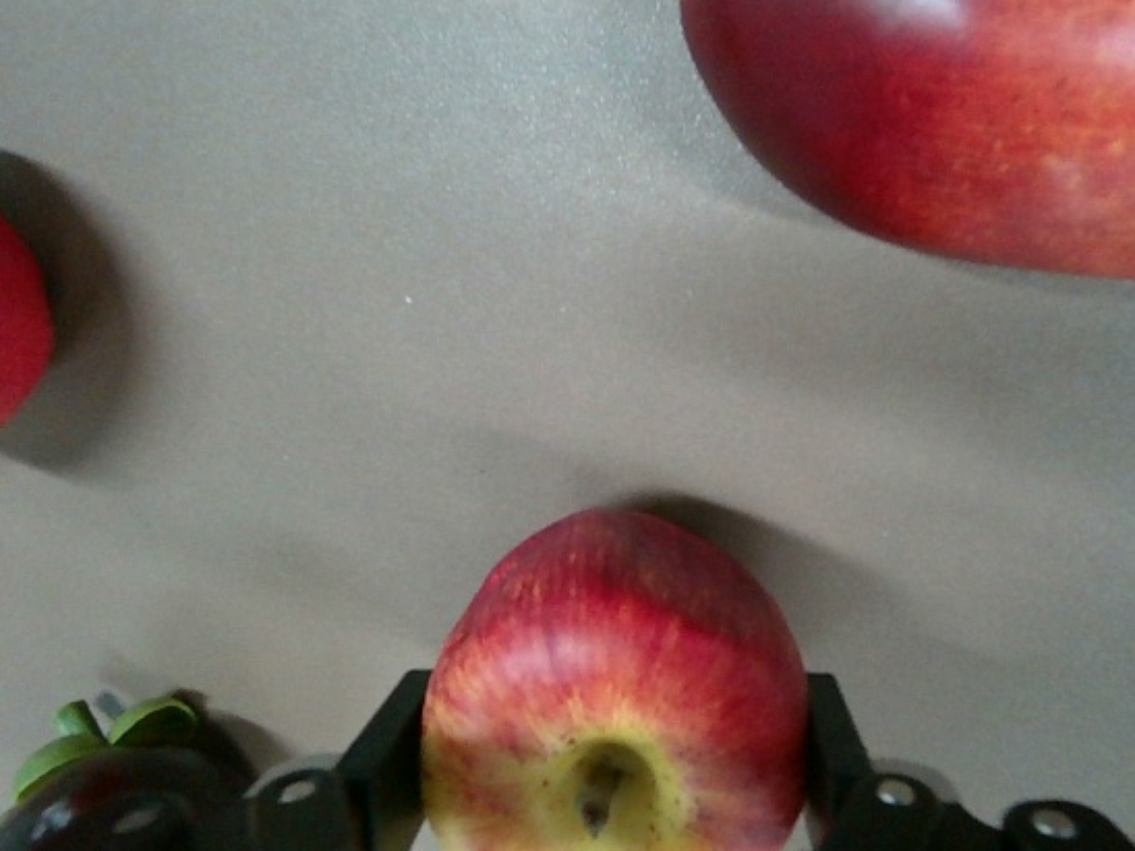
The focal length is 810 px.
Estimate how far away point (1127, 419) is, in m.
0.153
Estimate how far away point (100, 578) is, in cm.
21.8
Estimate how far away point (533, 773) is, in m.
0.126
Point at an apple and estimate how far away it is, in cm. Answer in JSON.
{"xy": [618, 705], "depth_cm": 12.3}
